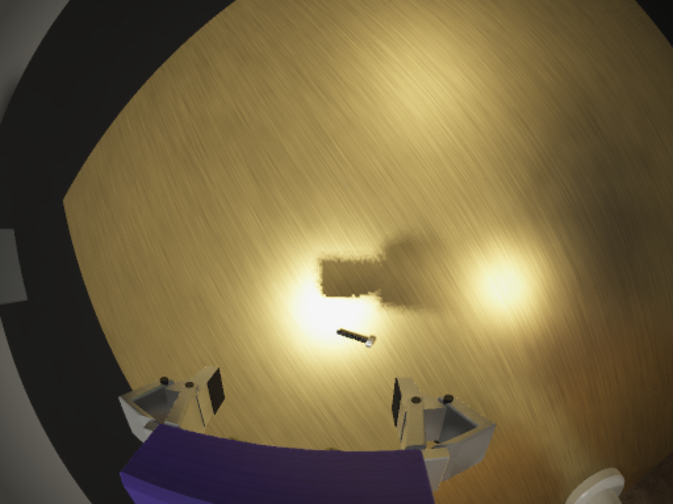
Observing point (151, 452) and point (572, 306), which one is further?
point (572, 306)

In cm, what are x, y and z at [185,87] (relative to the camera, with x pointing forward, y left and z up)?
(29.8, 18.6, 20.4)

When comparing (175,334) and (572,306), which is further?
(175,334)

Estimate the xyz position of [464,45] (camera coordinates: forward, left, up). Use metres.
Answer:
(0.224, -0.125, 0.202)

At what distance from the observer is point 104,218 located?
0.34 m

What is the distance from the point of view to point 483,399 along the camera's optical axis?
9.29 inches

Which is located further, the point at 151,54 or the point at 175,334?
the point at 151,54

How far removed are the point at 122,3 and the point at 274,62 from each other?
2.45 metres

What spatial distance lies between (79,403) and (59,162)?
1.80m

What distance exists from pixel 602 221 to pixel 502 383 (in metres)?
0.18

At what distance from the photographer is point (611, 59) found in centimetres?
17.9

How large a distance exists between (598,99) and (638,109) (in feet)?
0.21

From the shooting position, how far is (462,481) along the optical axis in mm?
241

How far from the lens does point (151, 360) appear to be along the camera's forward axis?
0.33 metres

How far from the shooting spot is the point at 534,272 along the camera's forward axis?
22.2 centimetres

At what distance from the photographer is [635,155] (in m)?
0.18

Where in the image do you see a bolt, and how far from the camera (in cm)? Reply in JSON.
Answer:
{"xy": [356, 337], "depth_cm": 25.6}

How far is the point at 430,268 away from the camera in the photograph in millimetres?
244
